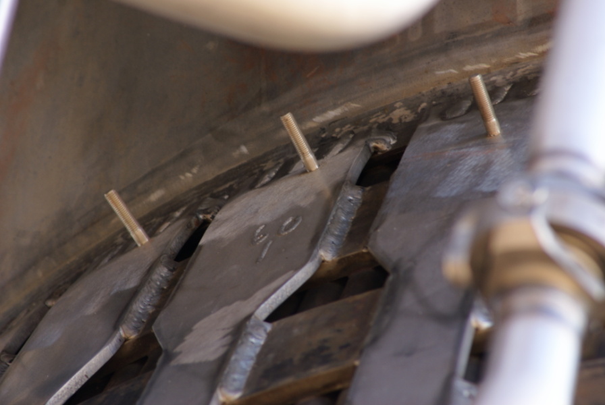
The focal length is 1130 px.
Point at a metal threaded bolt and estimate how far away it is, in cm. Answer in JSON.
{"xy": [485, 105], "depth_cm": 67.3}
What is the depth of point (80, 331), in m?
0.738
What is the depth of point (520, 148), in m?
0.647
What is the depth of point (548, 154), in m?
0.405
